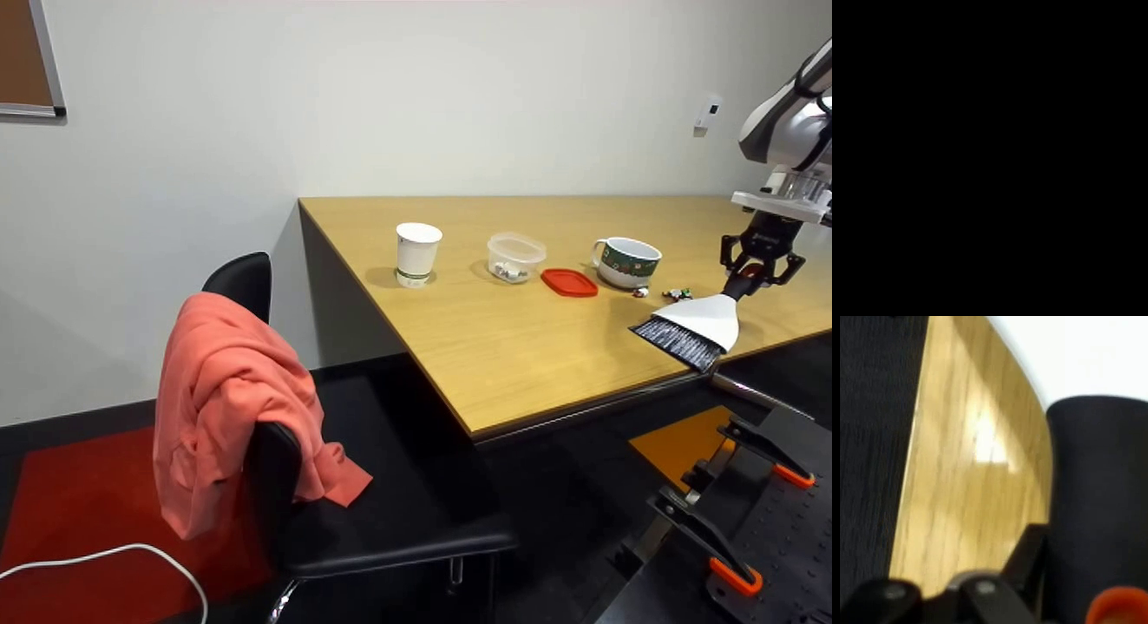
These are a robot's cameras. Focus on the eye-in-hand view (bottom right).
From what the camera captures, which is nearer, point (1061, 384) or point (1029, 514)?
point (1061, 384)

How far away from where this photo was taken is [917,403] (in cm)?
26.0

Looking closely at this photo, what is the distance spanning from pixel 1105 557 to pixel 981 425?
0.423 ft

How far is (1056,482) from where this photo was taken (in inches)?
6.30

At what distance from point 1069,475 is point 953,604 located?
5.4 centimetres

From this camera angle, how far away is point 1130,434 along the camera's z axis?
156 mm

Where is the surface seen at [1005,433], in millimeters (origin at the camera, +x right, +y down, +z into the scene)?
(5, -16, 257)

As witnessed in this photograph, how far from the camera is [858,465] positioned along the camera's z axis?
1021mm

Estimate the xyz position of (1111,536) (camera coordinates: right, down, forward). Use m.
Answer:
(0.029, 0.016, 0.142)

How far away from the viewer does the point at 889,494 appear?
3.357 ft

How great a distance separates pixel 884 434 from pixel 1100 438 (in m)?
0.89

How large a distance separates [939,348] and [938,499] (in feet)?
0.22

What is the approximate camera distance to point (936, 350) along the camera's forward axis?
25.6 cm

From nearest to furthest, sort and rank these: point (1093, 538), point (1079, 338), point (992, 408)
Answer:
1. point (1093, 538)
2. point (1079, 338)
3. point (992, 408)

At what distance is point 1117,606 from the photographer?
0.13 meters

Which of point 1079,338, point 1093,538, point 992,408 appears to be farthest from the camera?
point 992,408

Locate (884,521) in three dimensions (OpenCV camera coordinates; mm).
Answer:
(-195, 92, 1028)

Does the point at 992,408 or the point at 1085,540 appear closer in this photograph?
the point at 1085,540

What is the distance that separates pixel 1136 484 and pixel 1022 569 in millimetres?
38

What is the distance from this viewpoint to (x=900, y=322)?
3.267 feet

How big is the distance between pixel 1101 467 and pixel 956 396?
11.9 cm

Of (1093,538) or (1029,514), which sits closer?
(1093,538)

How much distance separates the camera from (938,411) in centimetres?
25.8
